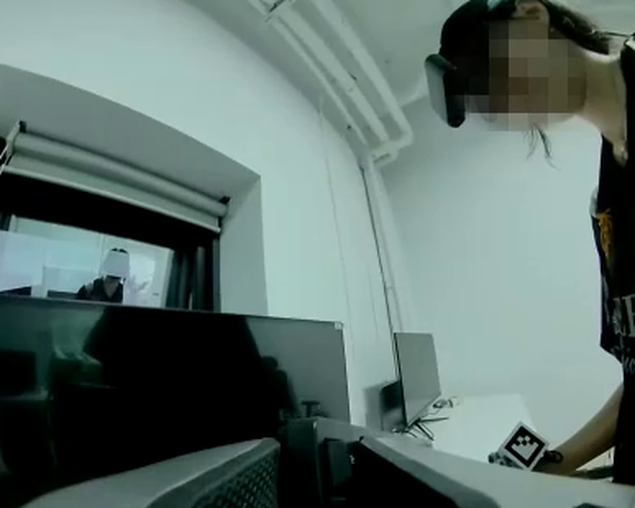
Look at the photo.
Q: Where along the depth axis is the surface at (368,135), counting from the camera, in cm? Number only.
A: 204
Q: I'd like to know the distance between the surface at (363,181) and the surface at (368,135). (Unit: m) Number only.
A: 0.40
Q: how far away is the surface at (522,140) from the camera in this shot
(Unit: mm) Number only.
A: 1634
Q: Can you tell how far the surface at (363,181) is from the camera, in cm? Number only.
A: 203
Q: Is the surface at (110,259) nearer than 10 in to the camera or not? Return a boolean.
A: False
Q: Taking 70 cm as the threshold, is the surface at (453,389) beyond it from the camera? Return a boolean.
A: True
